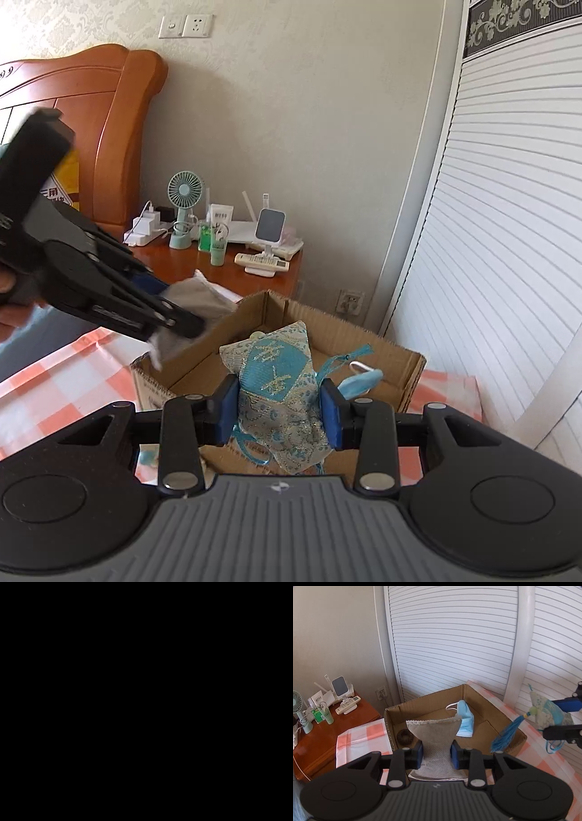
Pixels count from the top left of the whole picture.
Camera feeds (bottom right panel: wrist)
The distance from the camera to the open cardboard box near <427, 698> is 377 mm.
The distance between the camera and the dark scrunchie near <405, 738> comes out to 318 mm.
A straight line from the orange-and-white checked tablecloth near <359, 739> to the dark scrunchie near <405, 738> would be 150 mm long.
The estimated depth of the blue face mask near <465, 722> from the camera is 294 mm.
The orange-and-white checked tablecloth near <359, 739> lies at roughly 344 mm from the camera.
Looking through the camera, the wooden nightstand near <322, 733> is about 424 mm away.
